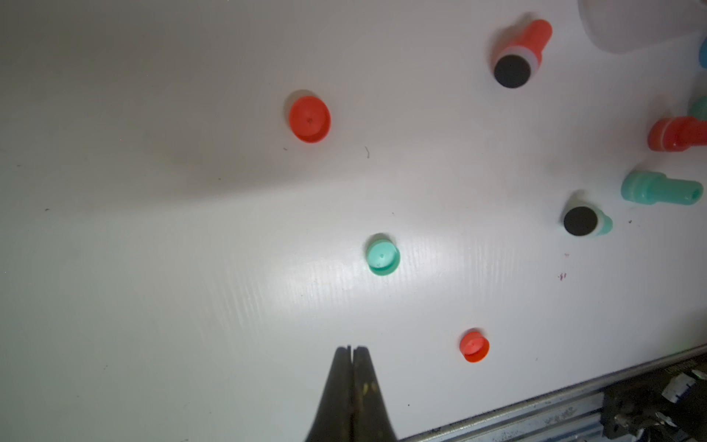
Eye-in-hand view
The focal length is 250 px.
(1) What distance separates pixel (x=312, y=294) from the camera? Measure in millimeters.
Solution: 194 mm.
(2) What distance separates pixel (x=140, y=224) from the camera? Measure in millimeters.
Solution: 161 mm.
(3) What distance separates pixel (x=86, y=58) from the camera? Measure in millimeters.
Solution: 136 mm.
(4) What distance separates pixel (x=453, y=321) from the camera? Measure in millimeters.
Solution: 225 mm.
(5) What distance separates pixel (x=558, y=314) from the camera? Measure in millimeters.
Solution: 246 mm.
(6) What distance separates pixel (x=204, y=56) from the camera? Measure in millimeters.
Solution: 145 mm.
